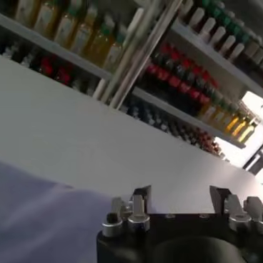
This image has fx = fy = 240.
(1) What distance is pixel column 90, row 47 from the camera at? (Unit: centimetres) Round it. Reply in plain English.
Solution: Its depth is about 108 cm.
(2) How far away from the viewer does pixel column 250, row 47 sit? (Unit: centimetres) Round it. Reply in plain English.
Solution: 120 cm.
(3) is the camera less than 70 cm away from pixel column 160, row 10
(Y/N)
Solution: N
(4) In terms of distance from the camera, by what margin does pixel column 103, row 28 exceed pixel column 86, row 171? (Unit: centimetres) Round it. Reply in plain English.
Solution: Estimated 65 cm.
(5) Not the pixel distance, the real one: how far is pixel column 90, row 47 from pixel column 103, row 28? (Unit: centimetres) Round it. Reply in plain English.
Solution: ~10 cm
